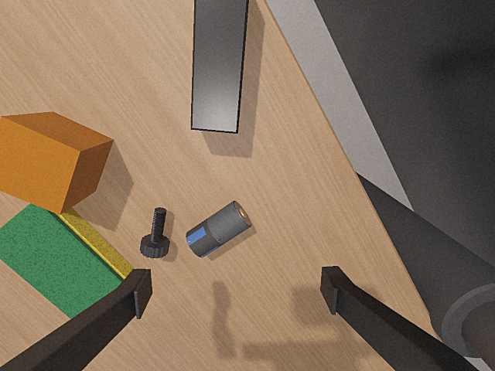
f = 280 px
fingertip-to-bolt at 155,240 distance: 111mm.
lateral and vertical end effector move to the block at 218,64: Left by 11mm, up by 118mm.
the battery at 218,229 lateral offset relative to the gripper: Left by 15mm.
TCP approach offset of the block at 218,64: 56mm.
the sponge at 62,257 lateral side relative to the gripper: Left.
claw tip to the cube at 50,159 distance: 142mm.
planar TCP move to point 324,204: Right by 77mm, up by 10mm.
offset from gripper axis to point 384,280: Right by 143mm, down by 70mm.
